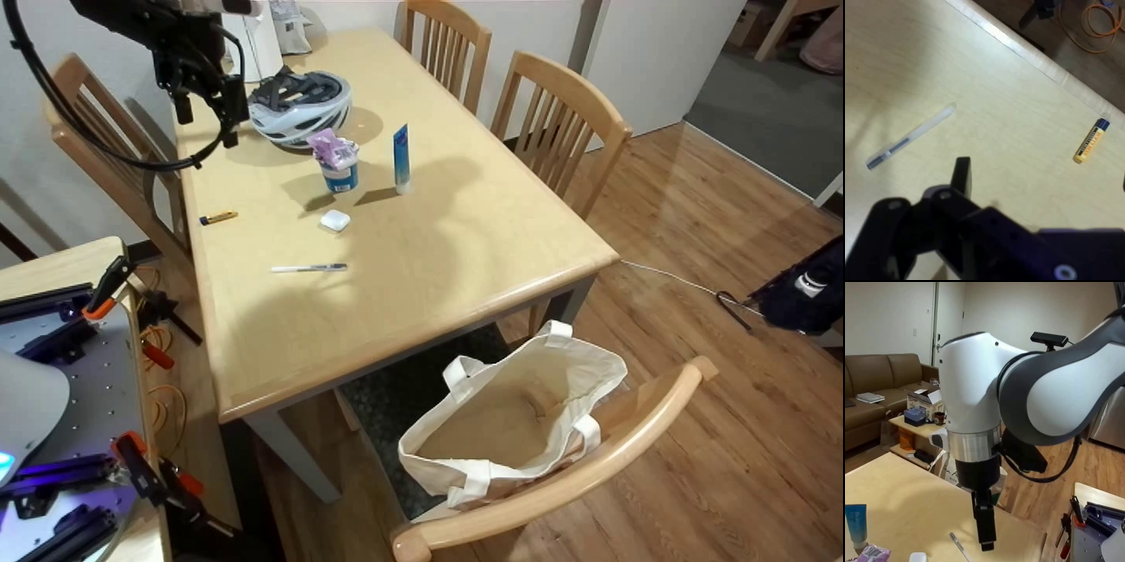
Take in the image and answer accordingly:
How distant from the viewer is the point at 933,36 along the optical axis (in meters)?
0.38

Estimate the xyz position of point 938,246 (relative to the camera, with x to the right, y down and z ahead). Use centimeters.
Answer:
(-1.9, 4.4, 11.8)

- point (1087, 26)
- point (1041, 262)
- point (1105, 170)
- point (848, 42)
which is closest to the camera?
point (1041, 262)

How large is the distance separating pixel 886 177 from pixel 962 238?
0.33 m

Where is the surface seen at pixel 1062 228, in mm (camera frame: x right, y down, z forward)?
(119, 135, 431)

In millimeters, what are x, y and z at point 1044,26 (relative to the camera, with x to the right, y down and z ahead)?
(247, -474, 1184)

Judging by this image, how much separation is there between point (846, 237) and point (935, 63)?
10.80 inches

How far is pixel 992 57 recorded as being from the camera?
1.282 feet

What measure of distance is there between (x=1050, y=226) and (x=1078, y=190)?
0.07 meters

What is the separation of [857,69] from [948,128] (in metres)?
0.14

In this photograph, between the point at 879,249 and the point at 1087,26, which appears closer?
the point at 879,249

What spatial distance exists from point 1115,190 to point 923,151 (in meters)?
0.29

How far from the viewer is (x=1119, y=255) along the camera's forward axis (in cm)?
8.4

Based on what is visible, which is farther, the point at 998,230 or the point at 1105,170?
the point at 1105,170

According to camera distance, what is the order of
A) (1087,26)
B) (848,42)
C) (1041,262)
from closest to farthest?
(1041,262), (848,42), (1087,26)

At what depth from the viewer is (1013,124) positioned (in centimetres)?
40.5

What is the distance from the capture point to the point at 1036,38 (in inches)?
46.77

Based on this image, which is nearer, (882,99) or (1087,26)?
(882,99)

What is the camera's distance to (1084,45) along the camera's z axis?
1.21 m

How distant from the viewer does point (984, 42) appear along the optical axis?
387mm

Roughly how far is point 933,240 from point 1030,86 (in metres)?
0.32

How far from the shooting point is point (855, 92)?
1.267 feet

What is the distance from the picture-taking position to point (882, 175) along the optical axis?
15.88 inches
